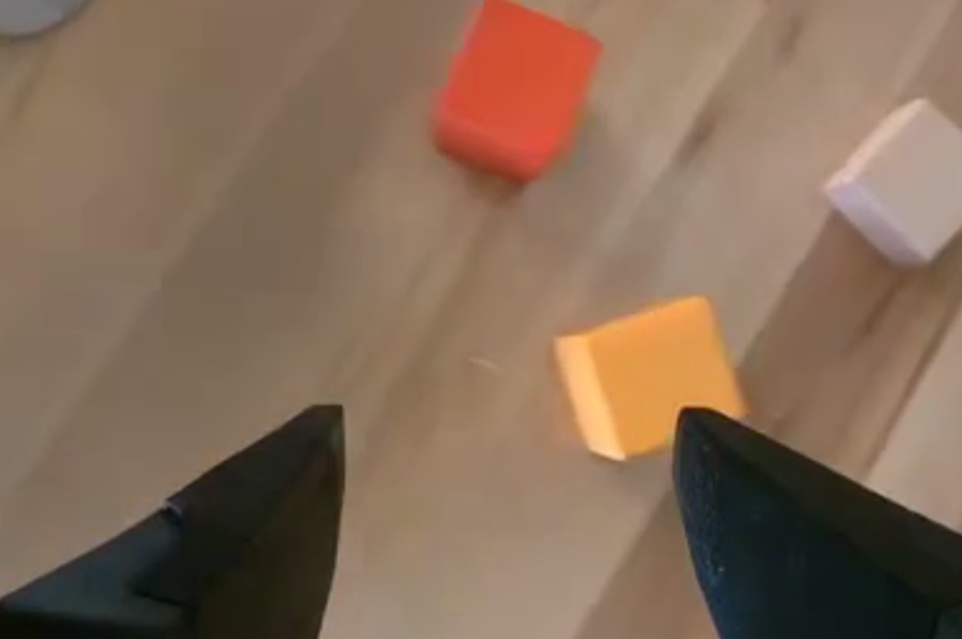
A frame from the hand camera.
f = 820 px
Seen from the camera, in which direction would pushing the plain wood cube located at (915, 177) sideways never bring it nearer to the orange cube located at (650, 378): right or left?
right
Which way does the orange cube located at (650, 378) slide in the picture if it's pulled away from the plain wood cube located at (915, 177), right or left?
left
